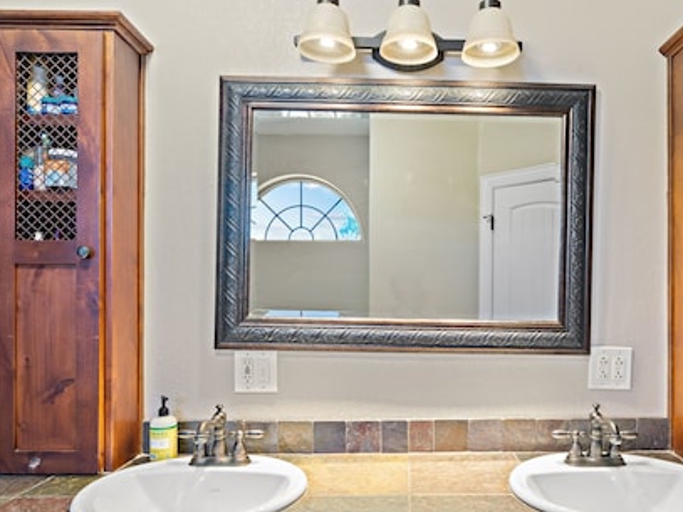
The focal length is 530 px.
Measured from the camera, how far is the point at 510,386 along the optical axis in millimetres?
1520

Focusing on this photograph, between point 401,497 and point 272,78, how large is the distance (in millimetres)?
1205

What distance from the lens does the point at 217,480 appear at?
4.60 ft

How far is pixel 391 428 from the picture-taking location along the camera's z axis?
4.98ft

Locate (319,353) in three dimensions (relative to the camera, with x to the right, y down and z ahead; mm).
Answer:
(-59, 291, 1586)

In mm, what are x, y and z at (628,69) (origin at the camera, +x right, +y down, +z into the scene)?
(859, -557, 1518)

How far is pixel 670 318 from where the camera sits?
57.5 inches

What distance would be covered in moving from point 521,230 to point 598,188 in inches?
10.4

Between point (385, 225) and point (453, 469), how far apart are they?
2.34 ft

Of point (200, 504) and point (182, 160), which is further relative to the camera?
point (182, 160)

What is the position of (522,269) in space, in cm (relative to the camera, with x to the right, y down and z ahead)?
(54, 4, 153)

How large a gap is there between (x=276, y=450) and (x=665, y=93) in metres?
1.56

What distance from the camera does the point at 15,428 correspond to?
1.46m

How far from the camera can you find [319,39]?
146 centimetres

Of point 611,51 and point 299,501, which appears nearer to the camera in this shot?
point 299,501

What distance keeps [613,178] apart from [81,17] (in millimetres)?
1507

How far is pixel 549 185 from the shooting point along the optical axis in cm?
154

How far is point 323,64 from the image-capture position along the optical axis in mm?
1617

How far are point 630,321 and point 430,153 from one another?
0.78 m

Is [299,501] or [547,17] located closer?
[299,501]

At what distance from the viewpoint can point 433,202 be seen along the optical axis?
1.57 m
